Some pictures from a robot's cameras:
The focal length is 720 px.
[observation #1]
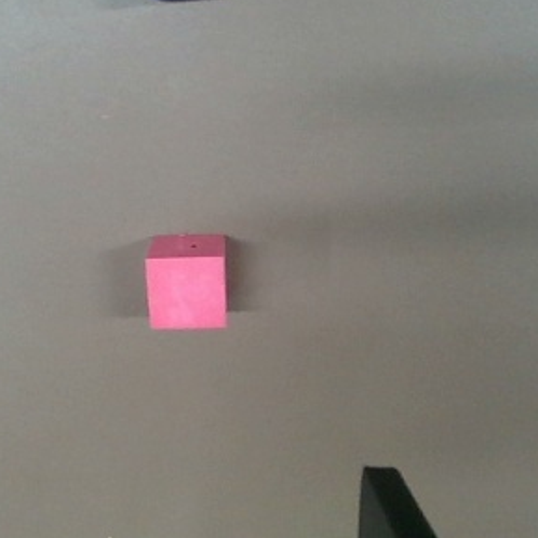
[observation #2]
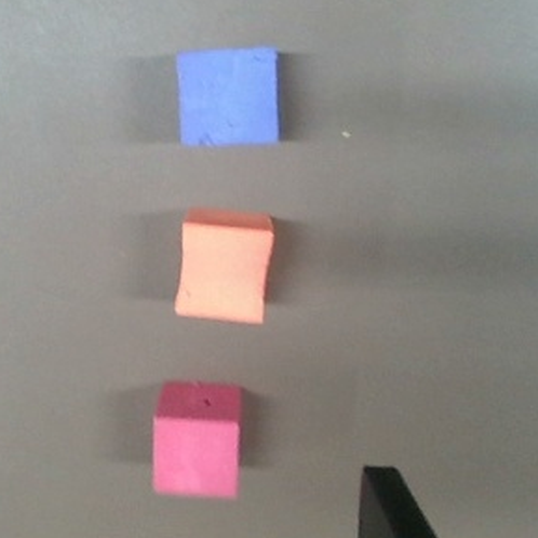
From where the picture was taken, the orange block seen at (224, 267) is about 47.6 cm away.
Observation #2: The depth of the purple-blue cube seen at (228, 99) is 44.9 cm.
